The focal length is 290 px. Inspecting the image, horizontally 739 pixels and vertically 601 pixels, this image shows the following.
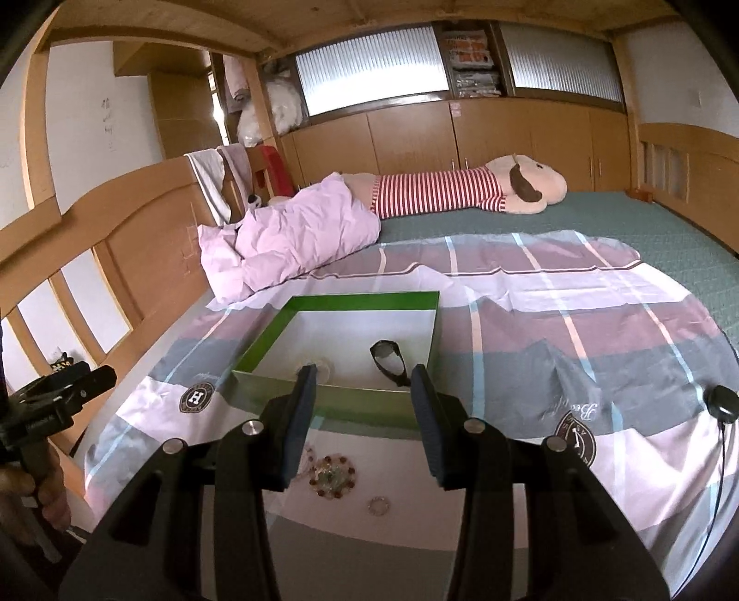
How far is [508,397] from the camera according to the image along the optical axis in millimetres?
319

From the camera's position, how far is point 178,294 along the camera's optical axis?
2.227 ft

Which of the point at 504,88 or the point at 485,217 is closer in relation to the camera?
the point at 485,217

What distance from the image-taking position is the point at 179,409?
1.349 feet

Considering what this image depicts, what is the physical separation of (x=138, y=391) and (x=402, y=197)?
108.2 cm

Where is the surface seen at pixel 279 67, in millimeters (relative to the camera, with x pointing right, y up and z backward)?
(-450, 1221, -1060)

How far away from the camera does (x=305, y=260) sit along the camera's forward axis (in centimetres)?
76.5

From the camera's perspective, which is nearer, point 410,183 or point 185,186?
point 185,186

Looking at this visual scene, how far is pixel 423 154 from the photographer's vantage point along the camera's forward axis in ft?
3.846

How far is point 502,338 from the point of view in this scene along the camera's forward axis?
408mm

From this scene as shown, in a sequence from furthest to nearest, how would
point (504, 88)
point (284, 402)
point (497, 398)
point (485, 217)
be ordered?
point (504, 88) → point (485, 217) → point (497, 398) → point (284, 402)

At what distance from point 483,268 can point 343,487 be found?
53.1 centimetres

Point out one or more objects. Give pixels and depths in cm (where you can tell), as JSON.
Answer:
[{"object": "lilac quilt", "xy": [286, 236], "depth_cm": 76.8}, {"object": "small ring", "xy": [379, 506]}, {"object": "striped plush toy", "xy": [462, 189], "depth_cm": 100.7}, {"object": "cable", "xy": [722, 438]}, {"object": "black band", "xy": [389, 361]}, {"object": "multicoloured bead bracelet", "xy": [332, 476]}]

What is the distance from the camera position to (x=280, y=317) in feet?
1.620

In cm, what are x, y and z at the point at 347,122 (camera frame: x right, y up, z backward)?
(-8.3, 83.9, -114.7)

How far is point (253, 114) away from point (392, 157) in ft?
2.449

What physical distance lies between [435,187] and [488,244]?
455 millimetres

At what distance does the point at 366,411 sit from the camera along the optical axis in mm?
327
